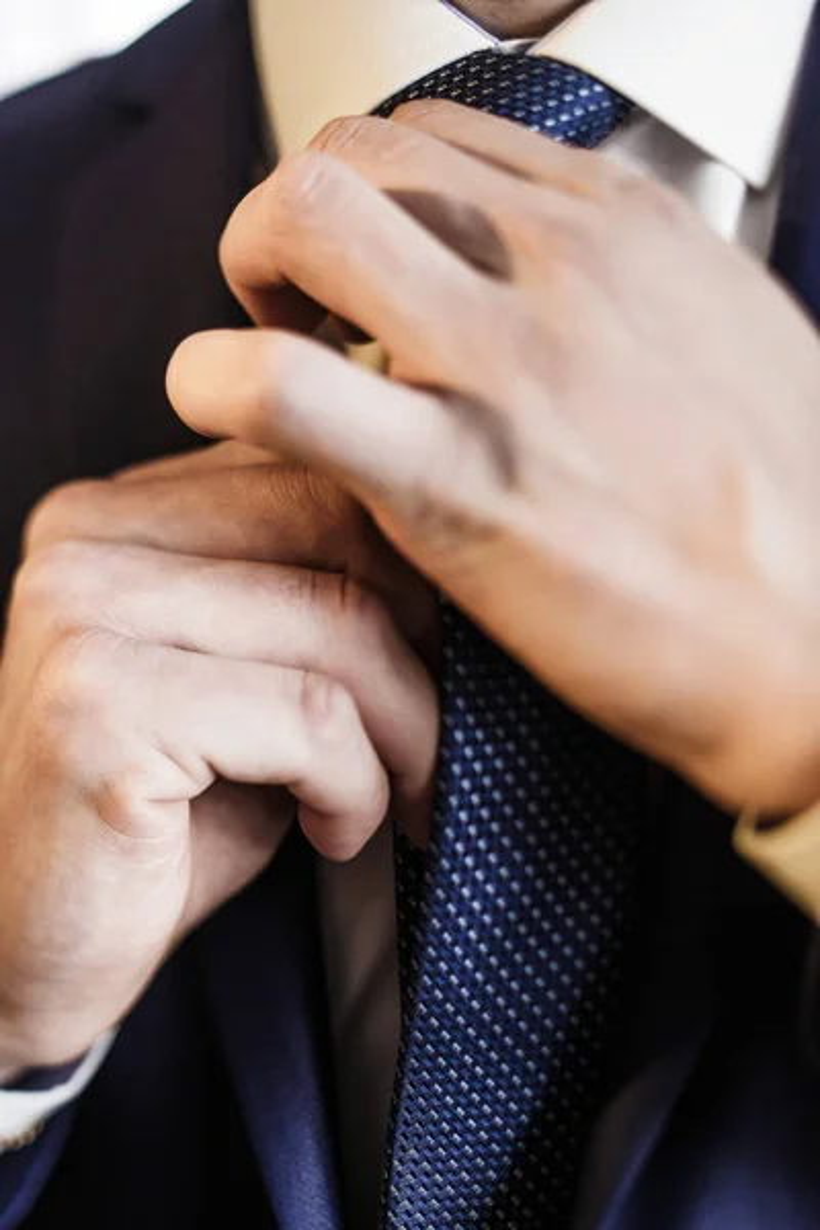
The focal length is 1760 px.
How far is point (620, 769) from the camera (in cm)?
35.4
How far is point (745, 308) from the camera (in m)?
0.315
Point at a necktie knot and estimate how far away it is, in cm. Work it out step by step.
Position in the image: (525, 95)
Edges: (392, 95), (628, 113)
Size in pixels = √((628 - 392)² + (113 - 95)²) = 237 px
Real size ≈ 4.8 cm
Distance from the camera = focal length · real size / size in pixels = 1760 · 4.8 / 237 = 35.6 cm
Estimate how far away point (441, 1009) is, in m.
0.359
